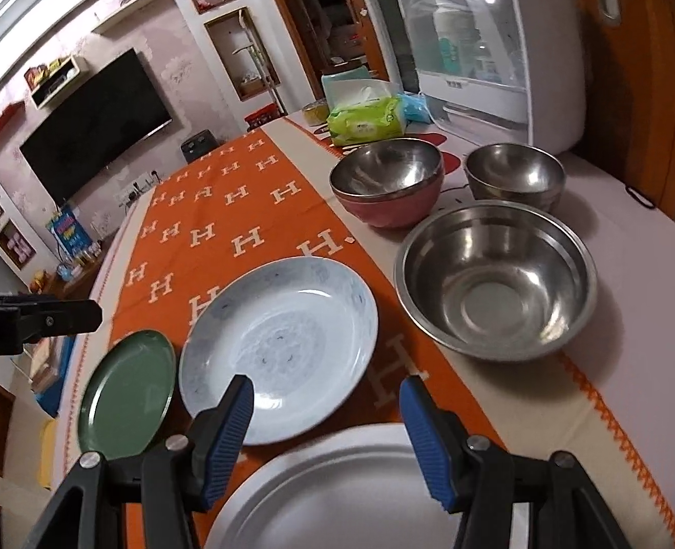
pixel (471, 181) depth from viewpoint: 273 mm
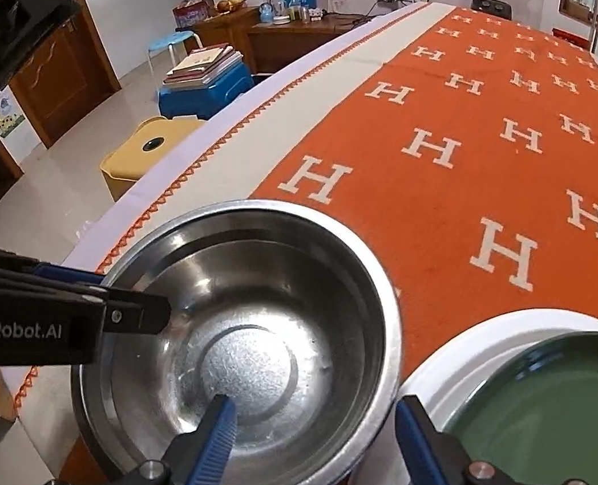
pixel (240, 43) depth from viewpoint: 2050 mm
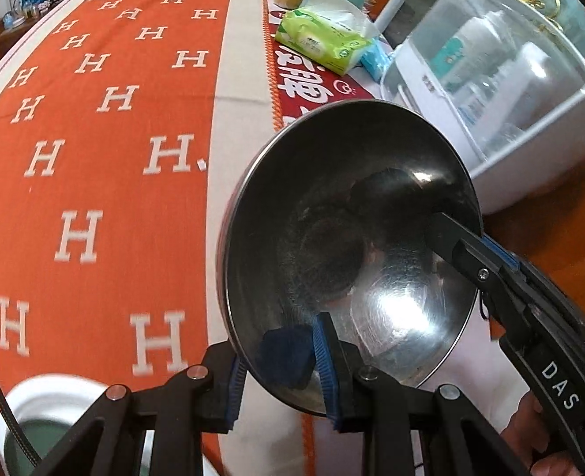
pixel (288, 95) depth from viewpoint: 314 mm
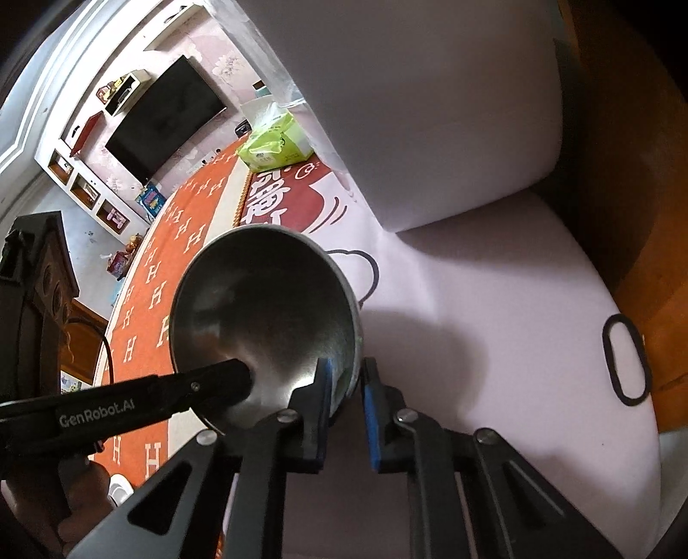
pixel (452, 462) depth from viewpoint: 54 mm
